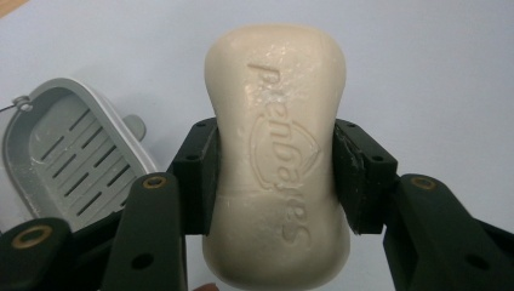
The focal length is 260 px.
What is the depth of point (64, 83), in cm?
16.6
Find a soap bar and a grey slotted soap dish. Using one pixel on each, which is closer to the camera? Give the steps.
Soap bar: at (277, 240), depth: about 8.8 cm
Grey slotted soap dish: at (75, 158), depth: about 17.9 cm
Compare the depths: 8.8 < 17.9
Answer: soap bar
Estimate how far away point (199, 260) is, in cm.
19.5
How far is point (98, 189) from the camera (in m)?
0.174
